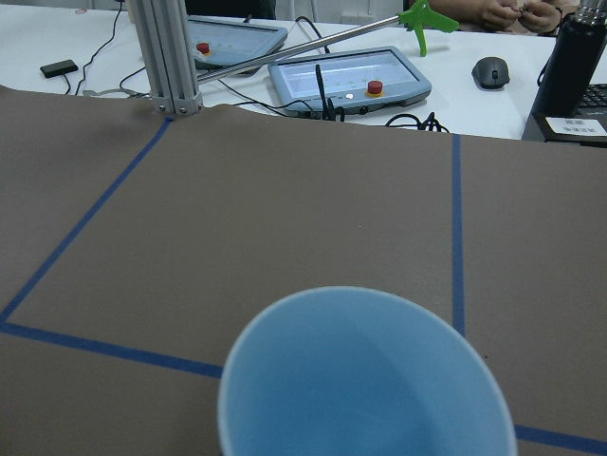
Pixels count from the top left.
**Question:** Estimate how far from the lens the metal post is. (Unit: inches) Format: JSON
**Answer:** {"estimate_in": 23.5}

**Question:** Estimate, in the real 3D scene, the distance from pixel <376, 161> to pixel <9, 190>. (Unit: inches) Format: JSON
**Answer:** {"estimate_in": 17.9}

